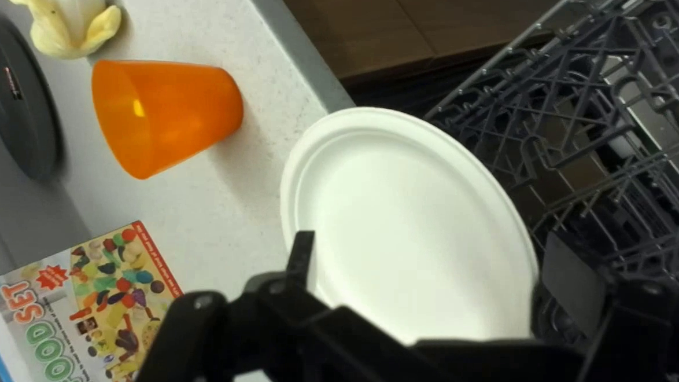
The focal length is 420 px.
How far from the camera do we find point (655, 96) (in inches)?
10.74

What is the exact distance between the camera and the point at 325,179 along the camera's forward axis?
279 millimetres

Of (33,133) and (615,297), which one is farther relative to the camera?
(33,133)

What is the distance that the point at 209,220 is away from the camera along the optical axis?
0.421m

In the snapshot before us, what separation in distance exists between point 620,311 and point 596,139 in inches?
9.37

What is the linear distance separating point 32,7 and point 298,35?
243 mm

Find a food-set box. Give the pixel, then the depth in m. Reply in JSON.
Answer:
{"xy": [106, 307], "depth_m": 0.480}

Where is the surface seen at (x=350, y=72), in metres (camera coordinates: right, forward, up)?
(0.008, 0.320, 0.090)

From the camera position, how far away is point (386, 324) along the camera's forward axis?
28.8cm

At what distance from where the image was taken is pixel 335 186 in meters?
0.277

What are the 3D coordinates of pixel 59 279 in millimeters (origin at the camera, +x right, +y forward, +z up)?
(-307, 469, -98)

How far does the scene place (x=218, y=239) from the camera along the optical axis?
0.422m

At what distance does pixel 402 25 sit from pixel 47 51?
0.346 metres

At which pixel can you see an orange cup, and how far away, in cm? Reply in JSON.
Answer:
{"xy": [170, 116], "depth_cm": 26.6}

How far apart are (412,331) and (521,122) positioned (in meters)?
0.203

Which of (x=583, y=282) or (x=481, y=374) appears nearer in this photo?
(x=481, y=374)

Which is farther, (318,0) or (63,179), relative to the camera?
(63,179)

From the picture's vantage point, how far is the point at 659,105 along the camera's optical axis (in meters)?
0.266

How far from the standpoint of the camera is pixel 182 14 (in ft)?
1.090
